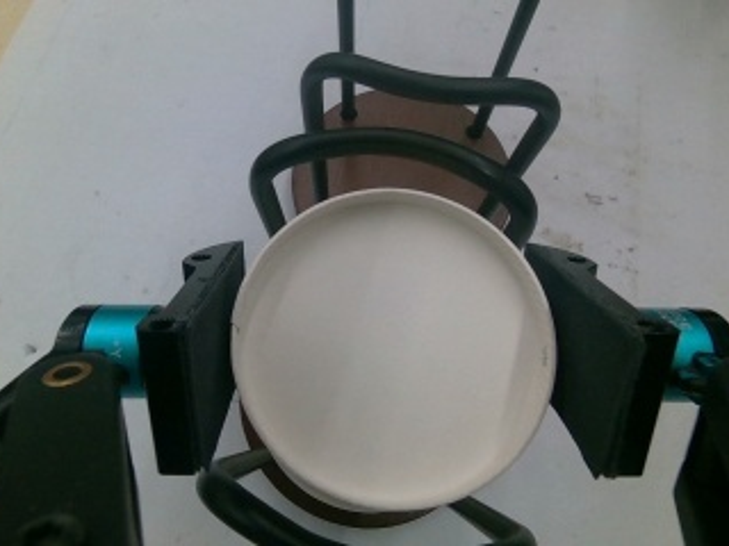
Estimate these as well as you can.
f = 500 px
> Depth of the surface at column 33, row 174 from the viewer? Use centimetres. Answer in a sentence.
From where the picture was taken, the surface at column 33, row 174 is about 25.3 cm away.
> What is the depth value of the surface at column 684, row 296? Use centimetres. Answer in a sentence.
The surface at column 684, row 296 is at a depth of 23.8 cm.
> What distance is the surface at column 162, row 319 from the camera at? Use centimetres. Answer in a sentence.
The camera is separated from the surface at column 162, row 319 by 7.4 cm.
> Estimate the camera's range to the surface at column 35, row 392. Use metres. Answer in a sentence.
The range from the camera to the surface at column 35, row 392 is 0.061 m.
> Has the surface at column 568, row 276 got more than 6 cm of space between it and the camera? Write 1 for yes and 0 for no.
1
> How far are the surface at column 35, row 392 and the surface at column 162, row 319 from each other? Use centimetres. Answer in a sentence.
The distance separating the surface at column 35, row 392 and the surface at column 162, row 319 is roughly 1.9 cm.
